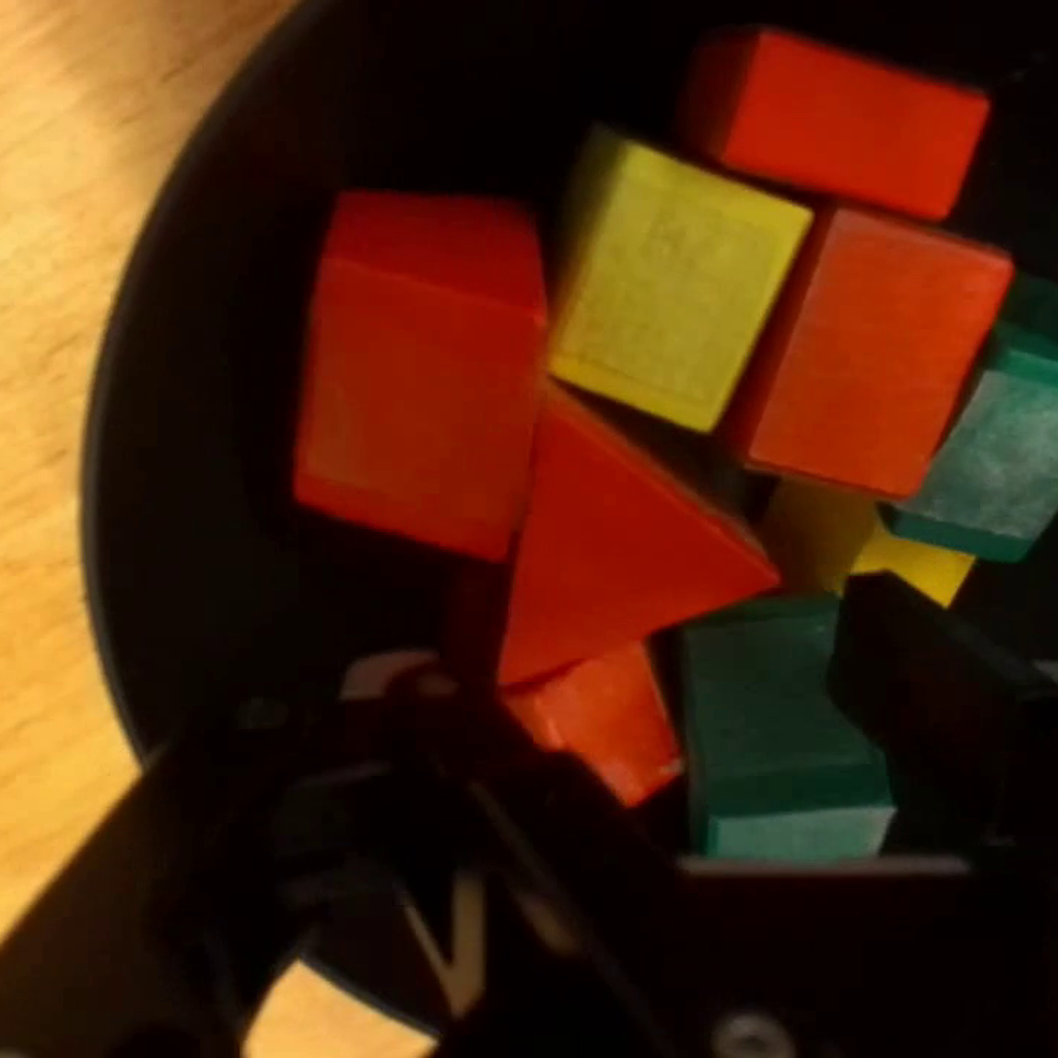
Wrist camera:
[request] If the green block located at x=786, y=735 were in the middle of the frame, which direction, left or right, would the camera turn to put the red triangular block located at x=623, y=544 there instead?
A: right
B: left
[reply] B
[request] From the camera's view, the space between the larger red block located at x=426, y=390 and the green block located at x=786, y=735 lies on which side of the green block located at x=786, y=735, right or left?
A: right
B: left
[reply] B
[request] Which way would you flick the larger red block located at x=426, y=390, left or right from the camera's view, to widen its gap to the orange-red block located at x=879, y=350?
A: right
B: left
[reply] B
